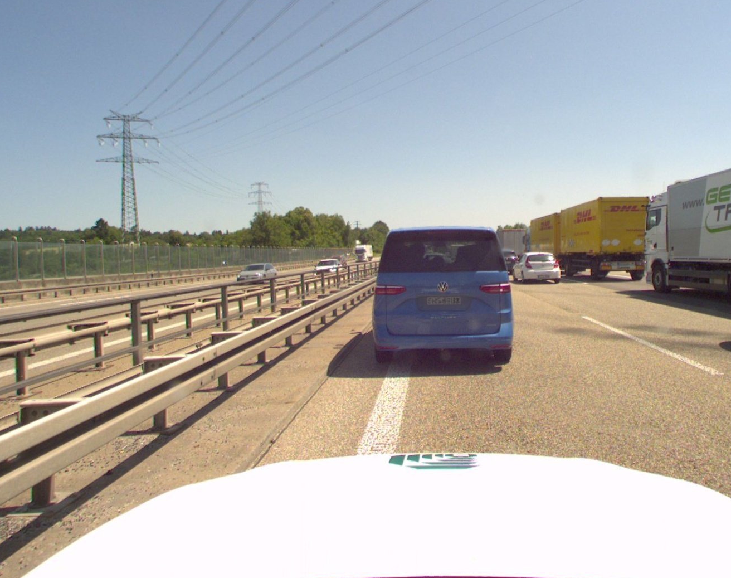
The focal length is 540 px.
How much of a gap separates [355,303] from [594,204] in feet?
52.3

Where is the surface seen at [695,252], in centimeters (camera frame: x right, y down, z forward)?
(1003, -107, 1527)

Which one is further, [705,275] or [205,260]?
[205,260]

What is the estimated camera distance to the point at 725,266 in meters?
15.3

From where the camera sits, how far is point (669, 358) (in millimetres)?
7085

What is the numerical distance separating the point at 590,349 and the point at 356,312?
6.47 m

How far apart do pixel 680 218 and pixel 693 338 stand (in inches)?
371

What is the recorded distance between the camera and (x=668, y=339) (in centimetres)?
851

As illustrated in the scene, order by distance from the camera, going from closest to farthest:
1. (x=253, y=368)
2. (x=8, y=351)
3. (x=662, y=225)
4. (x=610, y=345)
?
(x=8, y=351) < (x=253, y=368) < (x=610, y=345) < (x=662, y=225)

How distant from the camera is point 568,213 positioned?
30.1 meters

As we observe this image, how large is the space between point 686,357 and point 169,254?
49299mm

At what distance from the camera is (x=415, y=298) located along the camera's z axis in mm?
6960

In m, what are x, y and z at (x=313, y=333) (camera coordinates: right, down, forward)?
(-0.88, 0.76, 10.04)

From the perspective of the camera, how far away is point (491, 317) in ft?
22.4

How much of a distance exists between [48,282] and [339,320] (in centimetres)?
3023

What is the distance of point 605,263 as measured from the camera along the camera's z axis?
24995 millimetres

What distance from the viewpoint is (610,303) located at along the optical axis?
48.0 ft

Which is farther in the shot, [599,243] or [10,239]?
[10,239]

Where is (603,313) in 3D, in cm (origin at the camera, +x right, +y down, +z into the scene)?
(572, 58, 1238)

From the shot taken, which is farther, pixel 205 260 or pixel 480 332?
pixel 205 260

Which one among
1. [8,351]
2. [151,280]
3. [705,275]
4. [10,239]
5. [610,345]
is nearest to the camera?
[8,351]

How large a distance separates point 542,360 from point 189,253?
51761mm

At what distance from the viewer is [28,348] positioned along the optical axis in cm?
629
